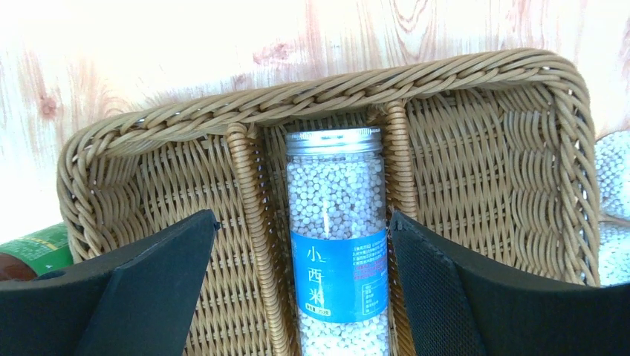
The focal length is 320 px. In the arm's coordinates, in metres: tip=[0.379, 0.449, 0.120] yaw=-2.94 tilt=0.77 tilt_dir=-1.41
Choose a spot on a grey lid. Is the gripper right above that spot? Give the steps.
Grey lid: at (351, 140)
Where the gripper would land: (299, 204)
Error right in the picture ≈ 0.027 m
Error up in the picture ≈ 0.036 m
Picture right, in the arm's axes = (cos(yaw), sin(yaw)) = (cos(-2.94), sin(-2.94)) = (-0.980, -0.200)
Picture up, in the arm's axes = (-sin(yaw), cos(yaw)) = (0.200, -0.980)
Move = error right × picture right + error up × picture up = 0.027 × (-0.980, -0.200) + 0.036 × (0.200, -0.980) = (-0.019, -0.041) m
Target = tip + move = (0.379, 0.449) + (-0.019, -0.041) = (0.360, 0.408) m
Distance to move = √((-0.019)² + (-0.041)²) = 0.045 m
Lined up (within 0.02 m)? 0.045 ≥ 0.02, so no
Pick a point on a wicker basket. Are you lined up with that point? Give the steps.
Wicker basket: at (482, 115)
Where the gripper would land: (299, 204)
Error right in the picture ≈ 0.127 m
Error up in the picture ≈ 0.055 m
Picture right, in the arm's axes = (cos(yaw), sin(yaw)) = (cos(-2.94), sin(-2.94)) = (-0.980, -0.200)
Picture up, in the arm's axes = (-sin(yaw), cos(yaw)) = (0.200, -0.980)
Move = error right × picture right + error up × picture up = 0.127 × (-0.980, -0.200) + 0.055 × (0.200, -0.980) = (-0.113, -0.079) m
Target = tip + move = (0.379, 0.449) + (-0.113, -0.079) = (0.266, 0.370) m
Distance to move = √((-0.113)² + (-0.079)²) = 0.138 m
Lined up (within 0.02 m)? 0.138 ≥ 0.02, so no
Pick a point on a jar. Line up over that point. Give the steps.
Jar: at (335, 172)
Where the gripper would land: (299, 204)
Error right in the picture ≈ 0.019 m
Error up in the picture ≈ 0.020 m
Picture right, in the arm's axes = (cos(yaw), sin(yaw)) = (cos(-2.94), sin(-2.94)) = (-0.980, -0.200)
Picture up, in the arm's axes = (-sin(yaw), cos(yaw)) = (0.200, -0.980)
Move = error right × picture right + error up × picture up = 0.019 × (-0.980, -0.200) + 0.020 × (0.200, -0.980) = (-0.015, -0.023) m
Target = tip + move = (0.379, 0.449) + (-0.015, -0.023) = (0.364, 0.426) m
Distance to move = √((-0.015)² + (-0.023)²) = 0.027 m
Lined up already (within 0.02 m)? 0.027 ≥ 0.02, so no
